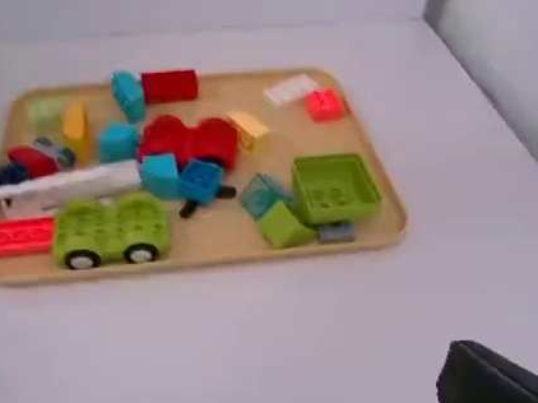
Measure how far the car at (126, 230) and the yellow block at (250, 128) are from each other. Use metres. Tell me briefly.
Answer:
0.166 m or so.
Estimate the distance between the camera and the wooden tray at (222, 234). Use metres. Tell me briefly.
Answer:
Approximately 0.445 m.
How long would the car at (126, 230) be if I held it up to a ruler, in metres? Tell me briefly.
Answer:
Best guess, 0.094 m.
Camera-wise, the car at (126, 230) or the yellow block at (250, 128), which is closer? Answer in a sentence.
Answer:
The nearer one is the car.
